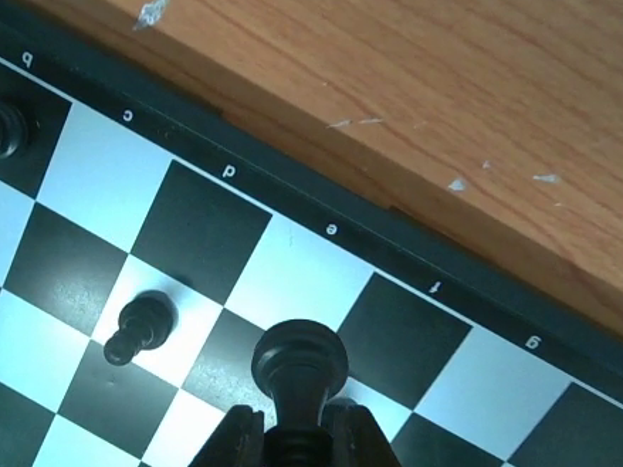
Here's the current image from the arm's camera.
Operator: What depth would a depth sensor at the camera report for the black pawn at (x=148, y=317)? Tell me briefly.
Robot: Its depth is about 15.9 cm.
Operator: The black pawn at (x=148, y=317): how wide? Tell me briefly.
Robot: 1.4 cm
